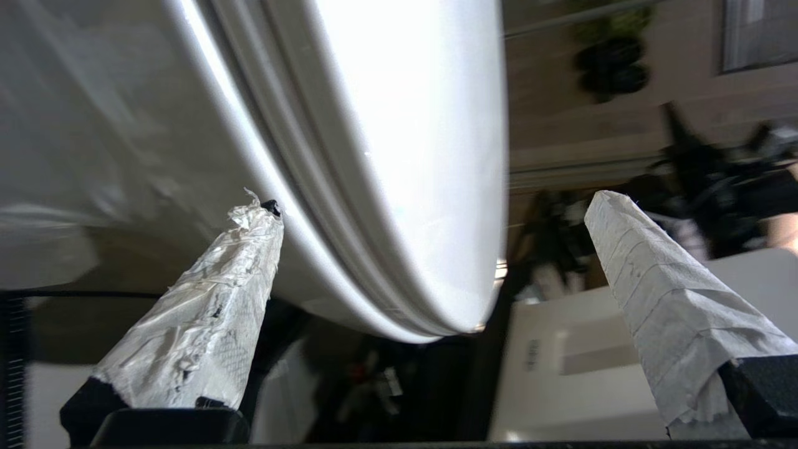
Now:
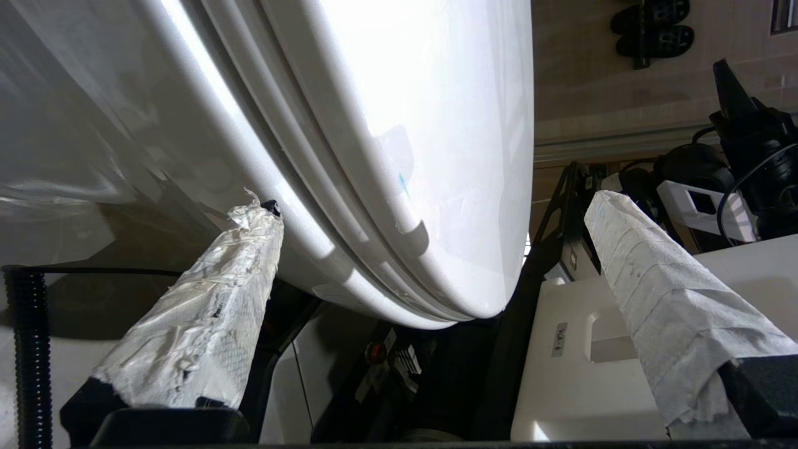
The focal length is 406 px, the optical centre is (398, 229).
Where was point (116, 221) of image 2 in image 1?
[101, 245]
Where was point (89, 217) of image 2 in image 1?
[74, 241]
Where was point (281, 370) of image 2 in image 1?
[269, 389]
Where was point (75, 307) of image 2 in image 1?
[55, 331]
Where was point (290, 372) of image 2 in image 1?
[277, 391]
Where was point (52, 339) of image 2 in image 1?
[35, 363]
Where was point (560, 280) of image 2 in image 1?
[530, 301]
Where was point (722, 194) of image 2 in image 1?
[677, 220]
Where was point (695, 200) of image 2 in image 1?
hidden
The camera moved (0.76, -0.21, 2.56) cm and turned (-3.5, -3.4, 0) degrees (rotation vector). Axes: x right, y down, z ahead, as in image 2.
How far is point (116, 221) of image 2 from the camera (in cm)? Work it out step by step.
Match in image 1: (101, 245)
Lens distortion: small
Without the rotation = (101, 245) rotated by (3.5, 3.4, 0) degrees = (137, 220)
Parallax in x = 137 − 116 = 21 px
Pixels from centre = 137 − 398 = -261 px
Depth = (focal length × move right − pixels from centre × move ahead) / parallax = (406 × 0.76 − (-261) × 2.56) / 21 = (308.56 − (-668.16)) / 21 = 976.72 / 21 = 46.5 cm
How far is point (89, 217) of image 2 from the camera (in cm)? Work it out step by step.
Match in image 1: (74, 241)
Lens distortion: small
Without the rotation = (74, 241) rotated by (3.5, 3.4, 0) degrees = (112, 216)
Parallax in x = 112 − 89 = 23 px
Pixels from centre = 112 − 398 = -286 px
Depth = (focal length × move right − pixels from centre × move ahead) / parallax = (406 × 0.76 − (-286) × 2.56) / 23 = (308.56 − (-732.16)) / 23 = 1040.72 / 23 = 45.2 cm
